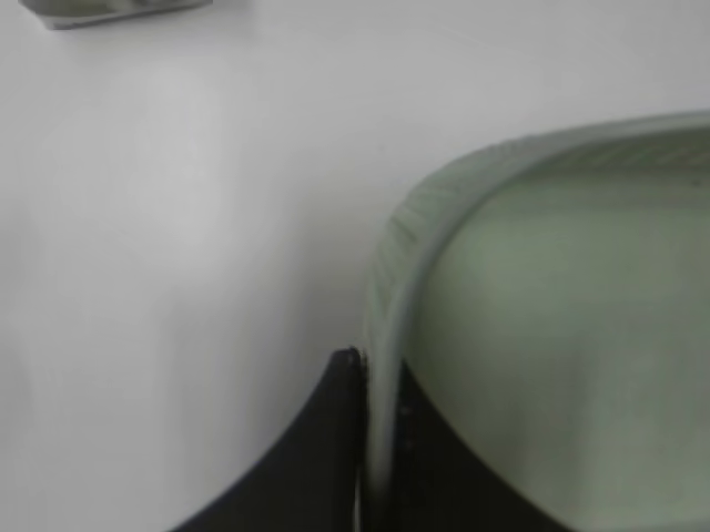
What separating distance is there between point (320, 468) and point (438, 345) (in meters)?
0.103

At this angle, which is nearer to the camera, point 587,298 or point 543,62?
point 587,298

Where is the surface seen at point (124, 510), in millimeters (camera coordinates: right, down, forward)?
(-91, 104, 218)

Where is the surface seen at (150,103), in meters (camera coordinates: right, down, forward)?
(-0.077, -0.054, 0.206)

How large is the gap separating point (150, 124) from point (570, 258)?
0.519 feet

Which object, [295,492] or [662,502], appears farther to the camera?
[662,502]

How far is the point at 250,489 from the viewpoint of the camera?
7.0cm

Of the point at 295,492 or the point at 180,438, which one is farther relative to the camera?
the point at 180,438

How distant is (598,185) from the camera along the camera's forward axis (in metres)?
0.179

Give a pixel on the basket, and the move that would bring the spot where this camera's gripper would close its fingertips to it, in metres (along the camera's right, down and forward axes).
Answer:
(555, 321), offset (0.063, -0.007, 0.059)

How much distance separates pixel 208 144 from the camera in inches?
8.30

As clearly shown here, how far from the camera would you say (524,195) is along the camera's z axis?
0.574 ft

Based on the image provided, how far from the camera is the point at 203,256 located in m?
0.214

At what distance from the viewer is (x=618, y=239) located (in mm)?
181

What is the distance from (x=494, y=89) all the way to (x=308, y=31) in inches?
3.11

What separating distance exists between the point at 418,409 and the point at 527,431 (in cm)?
10.7

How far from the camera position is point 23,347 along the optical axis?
206 mm

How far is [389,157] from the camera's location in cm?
22.3
